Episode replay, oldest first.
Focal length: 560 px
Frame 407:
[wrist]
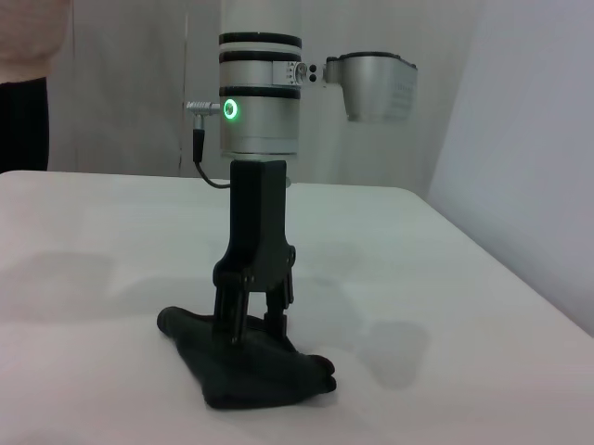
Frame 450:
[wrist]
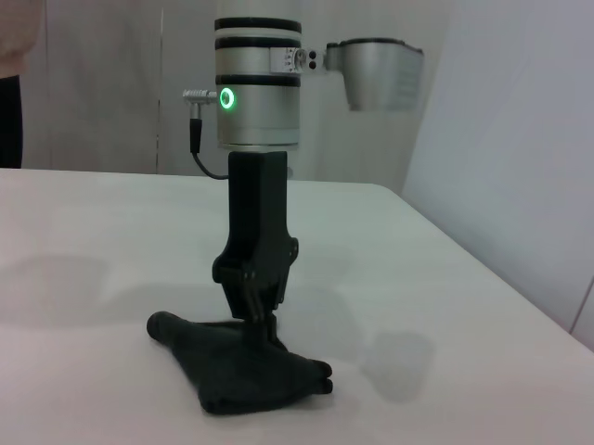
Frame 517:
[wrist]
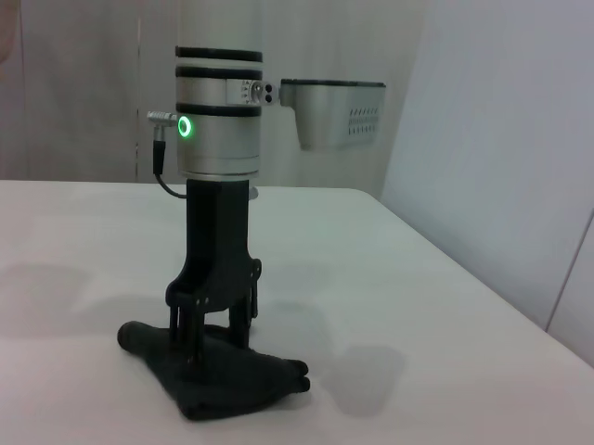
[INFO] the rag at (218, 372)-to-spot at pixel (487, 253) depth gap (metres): 0.29
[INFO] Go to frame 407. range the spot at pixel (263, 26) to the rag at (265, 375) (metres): 0.24
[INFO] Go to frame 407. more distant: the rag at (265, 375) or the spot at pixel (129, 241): spot at pixel (129, 241)
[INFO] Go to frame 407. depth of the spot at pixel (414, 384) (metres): 0.46
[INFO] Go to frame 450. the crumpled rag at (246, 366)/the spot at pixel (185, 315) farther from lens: spot at pixel (185, 315)
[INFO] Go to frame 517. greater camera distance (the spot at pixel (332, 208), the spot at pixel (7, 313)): spot at pixel (332, 208)
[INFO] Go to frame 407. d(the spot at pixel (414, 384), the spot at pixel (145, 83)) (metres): 1.47
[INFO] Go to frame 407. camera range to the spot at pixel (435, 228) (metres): 0.77
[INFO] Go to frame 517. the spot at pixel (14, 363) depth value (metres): 0.42
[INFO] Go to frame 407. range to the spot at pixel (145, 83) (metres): 1.70
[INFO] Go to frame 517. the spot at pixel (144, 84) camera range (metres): 1.72
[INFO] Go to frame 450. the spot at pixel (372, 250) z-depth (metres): 0.68
